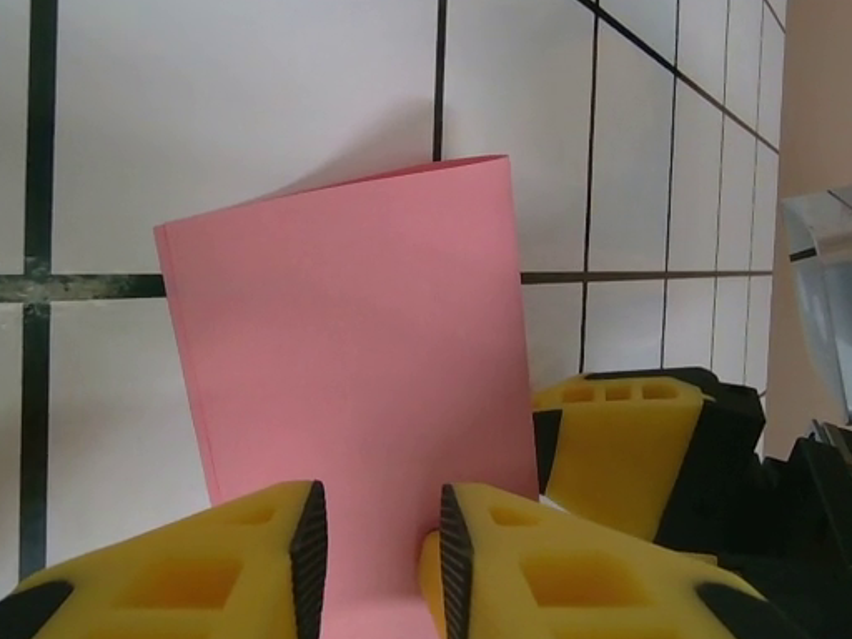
The gripper tips — how far from the pink paper sheet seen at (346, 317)? (in centimetres)
Answer: Roughly 5.2cm
